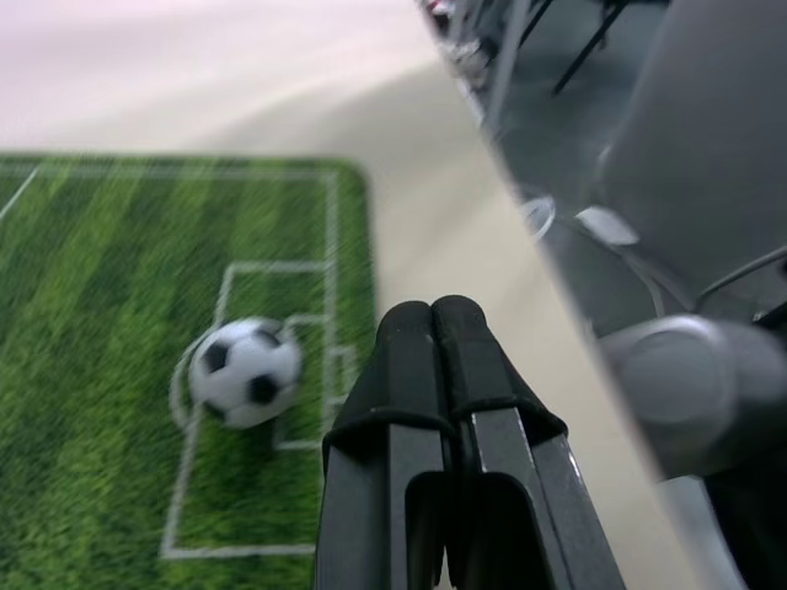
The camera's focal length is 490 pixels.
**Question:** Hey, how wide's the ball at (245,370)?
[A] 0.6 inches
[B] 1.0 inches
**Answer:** B

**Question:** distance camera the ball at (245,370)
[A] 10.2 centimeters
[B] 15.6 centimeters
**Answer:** A

